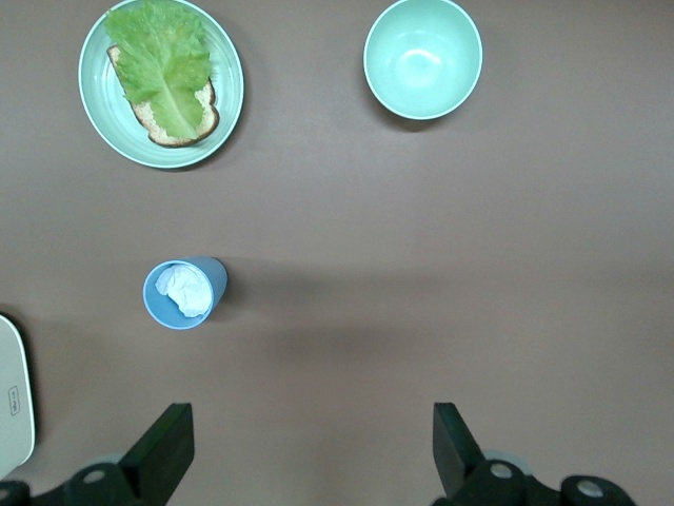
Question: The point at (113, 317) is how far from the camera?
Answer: 56.6 cm or so.

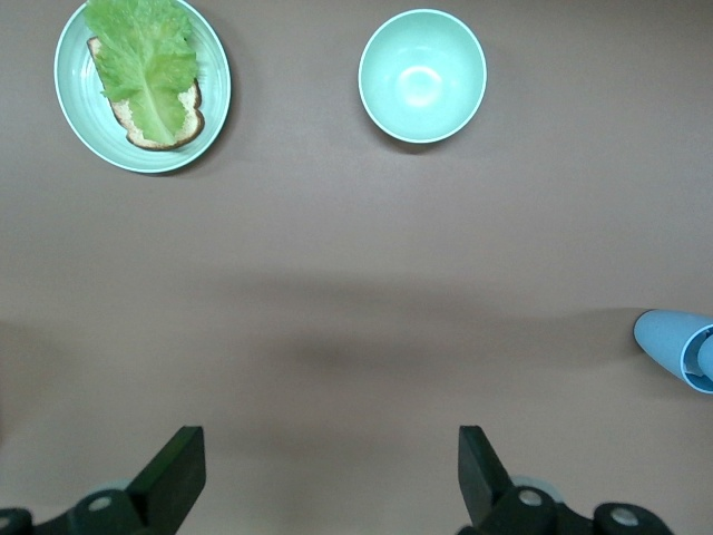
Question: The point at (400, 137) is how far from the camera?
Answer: 46.5 cm or so.

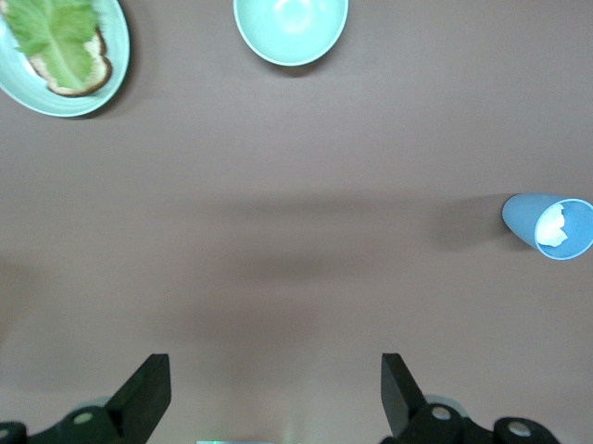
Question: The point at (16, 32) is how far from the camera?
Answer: 46.1 cm or so.

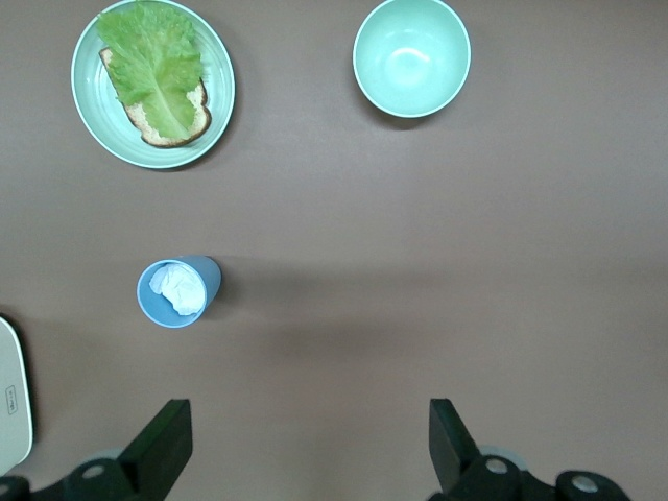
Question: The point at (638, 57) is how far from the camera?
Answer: 51.4 cm or so.

